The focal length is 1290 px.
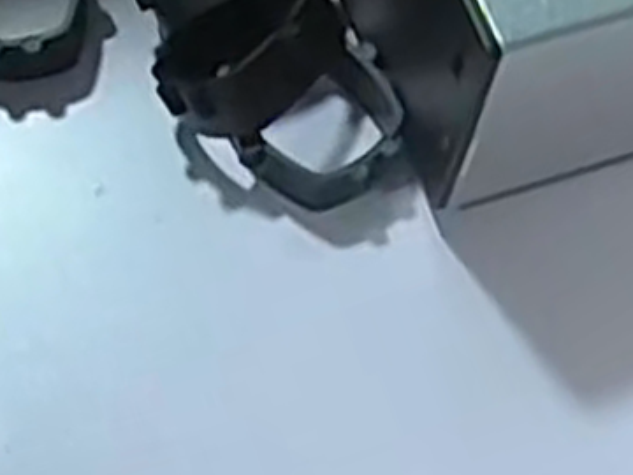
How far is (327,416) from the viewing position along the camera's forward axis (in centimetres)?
31.1

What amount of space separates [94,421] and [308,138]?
9.4 centimetres

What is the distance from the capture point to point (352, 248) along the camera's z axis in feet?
1.08

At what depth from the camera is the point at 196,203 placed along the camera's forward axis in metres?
0.33

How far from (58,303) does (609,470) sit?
0.14m

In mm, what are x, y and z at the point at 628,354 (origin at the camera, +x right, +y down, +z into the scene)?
(75, 28, 319)

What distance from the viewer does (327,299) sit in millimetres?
323

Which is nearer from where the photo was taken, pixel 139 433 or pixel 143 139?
pixel 139 433

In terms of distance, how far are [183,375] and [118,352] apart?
17mm

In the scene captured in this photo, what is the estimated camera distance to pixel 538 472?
0.31 m

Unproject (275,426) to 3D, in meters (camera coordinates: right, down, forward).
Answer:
(-0.010, 0.045, 0.308)

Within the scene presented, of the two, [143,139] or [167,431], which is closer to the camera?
[167,431]

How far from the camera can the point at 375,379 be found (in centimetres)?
31.6

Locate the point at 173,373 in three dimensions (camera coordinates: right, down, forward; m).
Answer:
(-0.035, 0.033, 0.312)

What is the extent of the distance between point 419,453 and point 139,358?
0.07m

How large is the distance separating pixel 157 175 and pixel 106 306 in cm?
3.9

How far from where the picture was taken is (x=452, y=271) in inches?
12.90

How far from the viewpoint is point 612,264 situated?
329mm

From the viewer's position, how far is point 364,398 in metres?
0.31

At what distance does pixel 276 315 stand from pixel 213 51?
0.07 metres
